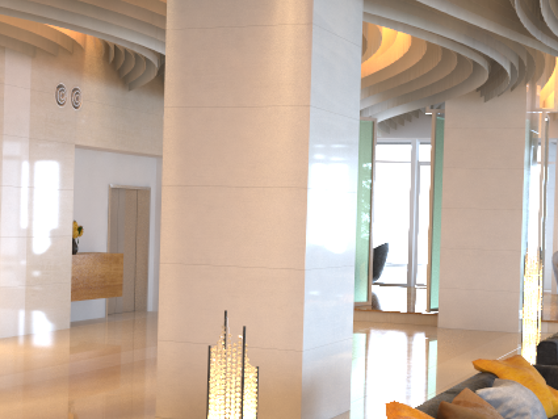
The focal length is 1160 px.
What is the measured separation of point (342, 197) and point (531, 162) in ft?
30.8

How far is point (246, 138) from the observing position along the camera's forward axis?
910cm

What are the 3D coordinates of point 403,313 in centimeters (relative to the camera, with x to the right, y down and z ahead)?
(200, 167, 1877)

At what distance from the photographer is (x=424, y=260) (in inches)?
1033

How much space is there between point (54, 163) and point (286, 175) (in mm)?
7579

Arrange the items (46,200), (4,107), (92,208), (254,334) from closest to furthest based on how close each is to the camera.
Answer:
(254,334) → (4,107) → (46,200) → (92,208)

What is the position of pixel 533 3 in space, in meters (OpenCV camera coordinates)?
(2.43, -1.97, 11.31)

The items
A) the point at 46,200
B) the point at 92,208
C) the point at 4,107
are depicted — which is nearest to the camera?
the point at 4,107

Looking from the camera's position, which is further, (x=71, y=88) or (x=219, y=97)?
(x=71, y=88)

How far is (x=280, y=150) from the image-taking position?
29.5ft

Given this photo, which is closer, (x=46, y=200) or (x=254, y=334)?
(x=254, y=334)

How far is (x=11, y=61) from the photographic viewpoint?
1487 cm

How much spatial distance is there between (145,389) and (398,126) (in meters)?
16.0

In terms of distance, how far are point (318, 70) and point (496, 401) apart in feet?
10.1

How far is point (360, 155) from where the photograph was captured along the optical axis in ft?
64.8

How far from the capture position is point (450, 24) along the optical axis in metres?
11.8

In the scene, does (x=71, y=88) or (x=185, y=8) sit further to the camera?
(x=71, y=88)

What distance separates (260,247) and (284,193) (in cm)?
46

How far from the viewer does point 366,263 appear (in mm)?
19876

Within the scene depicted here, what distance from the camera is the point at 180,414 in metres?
9.27

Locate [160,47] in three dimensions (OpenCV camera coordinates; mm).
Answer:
(-1362, -1854, 13406)

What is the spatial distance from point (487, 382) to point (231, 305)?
2220mm

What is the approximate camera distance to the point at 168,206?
933 centimetres
